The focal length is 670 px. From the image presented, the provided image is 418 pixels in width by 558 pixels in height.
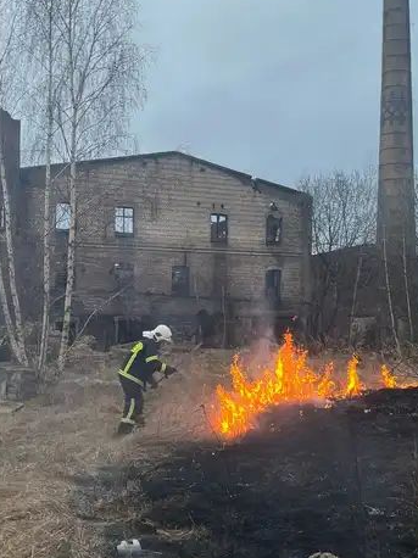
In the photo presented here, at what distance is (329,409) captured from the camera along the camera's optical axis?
36.8ft

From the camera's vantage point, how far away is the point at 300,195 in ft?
97.5

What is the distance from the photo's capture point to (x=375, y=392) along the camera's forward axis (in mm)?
12708

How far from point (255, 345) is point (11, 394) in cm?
1276

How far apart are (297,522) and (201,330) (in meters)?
20.2

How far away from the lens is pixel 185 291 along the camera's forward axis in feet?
91.2

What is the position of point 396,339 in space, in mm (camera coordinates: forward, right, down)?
(19637, 5622, 1812)

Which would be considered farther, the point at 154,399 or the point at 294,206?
the point at 294,206

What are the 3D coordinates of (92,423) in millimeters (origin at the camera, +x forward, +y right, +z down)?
(11396, -1989, 2473)

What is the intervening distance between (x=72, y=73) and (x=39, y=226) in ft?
28.1

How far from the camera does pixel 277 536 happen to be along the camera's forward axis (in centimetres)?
613

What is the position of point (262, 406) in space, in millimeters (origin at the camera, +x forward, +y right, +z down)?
(11640, 950, 2253)

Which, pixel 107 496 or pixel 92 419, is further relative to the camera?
pixel 92 419

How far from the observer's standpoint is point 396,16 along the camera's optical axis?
26.3 metres

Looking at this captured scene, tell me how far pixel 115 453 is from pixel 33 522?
3280mm

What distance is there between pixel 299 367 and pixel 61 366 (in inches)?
208

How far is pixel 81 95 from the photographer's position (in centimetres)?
1609

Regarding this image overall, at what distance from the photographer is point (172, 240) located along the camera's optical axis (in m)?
27.7

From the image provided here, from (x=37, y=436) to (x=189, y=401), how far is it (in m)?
2.98

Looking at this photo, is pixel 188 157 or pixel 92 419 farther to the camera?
pixel 188 157

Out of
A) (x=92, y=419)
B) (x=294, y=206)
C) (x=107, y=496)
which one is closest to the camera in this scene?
(x=107, y=496)

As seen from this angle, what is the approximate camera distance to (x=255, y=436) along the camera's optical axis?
10.2 m

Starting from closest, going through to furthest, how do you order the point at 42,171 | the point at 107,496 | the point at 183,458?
the point at 107,496 < the point at 183,458 < the point at 42,171
